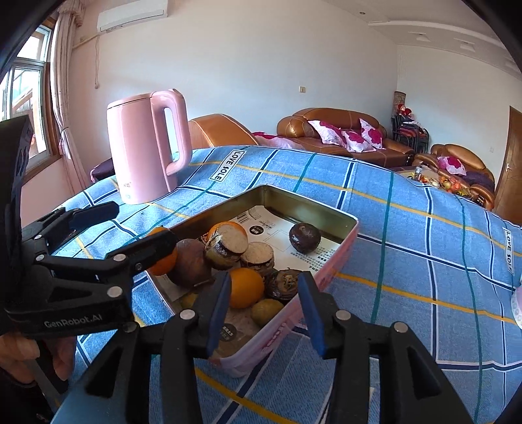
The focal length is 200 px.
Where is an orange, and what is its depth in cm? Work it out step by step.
Position in the image: (247, 281)
Endpoints: (246, 267), (246, 307)
Span in the image = 307 - 267 = 40 px
Physical span ≈ 3.5 cm
Depth = focal length · physical span / span in the image = 200 · 3.5 / 40 = 17.5 cm
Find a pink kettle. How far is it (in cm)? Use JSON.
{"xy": [145, 170], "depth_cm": 32.7}
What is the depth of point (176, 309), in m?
0.168
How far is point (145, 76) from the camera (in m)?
1.386
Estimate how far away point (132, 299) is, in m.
0.169
